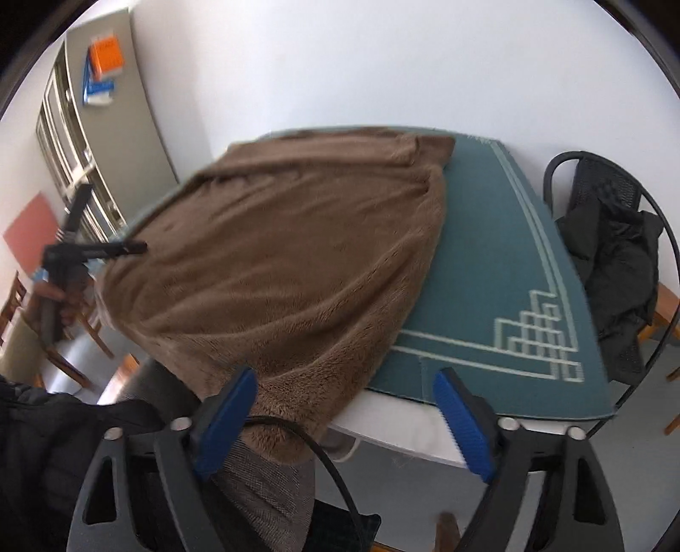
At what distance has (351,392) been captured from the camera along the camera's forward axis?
0.15m

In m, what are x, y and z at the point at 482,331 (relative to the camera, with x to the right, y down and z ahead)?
(0.099, 0.026, 0.166)

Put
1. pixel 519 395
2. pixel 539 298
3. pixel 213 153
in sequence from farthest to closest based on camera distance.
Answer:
pixel 213 153 → pixel 539 298 → pixel 519 395

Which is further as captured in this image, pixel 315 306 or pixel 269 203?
pixel 269 203

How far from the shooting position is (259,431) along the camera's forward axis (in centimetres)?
12.9

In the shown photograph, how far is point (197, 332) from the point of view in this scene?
0.620ft

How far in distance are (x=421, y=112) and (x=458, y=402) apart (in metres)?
0.80

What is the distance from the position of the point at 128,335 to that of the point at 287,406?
0.21 meters

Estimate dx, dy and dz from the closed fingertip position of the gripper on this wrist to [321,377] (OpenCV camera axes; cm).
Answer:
(-1.3, 1.2, 2.0)

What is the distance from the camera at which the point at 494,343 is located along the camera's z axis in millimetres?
158

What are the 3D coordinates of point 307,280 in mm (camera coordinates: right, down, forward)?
(-28, -12, 213)

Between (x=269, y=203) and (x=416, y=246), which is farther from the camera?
(x=269, y=203)

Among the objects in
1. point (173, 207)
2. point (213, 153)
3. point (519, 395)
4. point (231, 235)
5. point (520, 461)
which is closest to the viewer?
point (520, 461)

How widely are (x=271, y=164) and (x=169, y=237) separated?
0.702ft

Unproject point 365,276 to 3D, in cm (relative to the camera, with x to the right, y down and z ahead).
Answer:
(1.8, -1.5, 20.1)

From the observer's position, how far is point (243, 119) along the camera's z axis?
772 mm

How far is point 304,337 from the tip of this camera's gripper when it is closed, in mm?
53

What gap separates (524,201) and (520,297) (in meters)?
0.21

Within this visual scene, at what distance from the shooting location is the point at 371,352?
0.16 metres

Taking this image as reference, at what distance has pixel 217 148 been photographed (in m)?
0.91

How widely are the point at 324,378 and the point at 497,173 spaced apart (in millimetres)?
432

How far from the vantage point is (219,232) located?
0.939ft

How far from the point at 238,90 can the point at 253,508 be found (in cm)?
111.5

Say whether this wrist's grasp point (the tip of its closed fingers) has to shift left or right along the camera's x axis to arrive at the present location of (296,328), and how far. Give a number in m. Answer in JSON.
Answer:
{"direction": "left", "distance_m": 0.033}

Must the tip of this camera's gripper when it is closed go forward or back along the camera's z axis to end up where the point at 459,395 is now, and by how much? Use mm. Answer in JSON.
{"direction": "back", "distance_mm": 43}

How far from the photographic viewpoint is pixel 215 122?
2.645ft

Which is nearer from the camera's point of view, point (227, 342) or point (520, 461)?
point (520, 461)
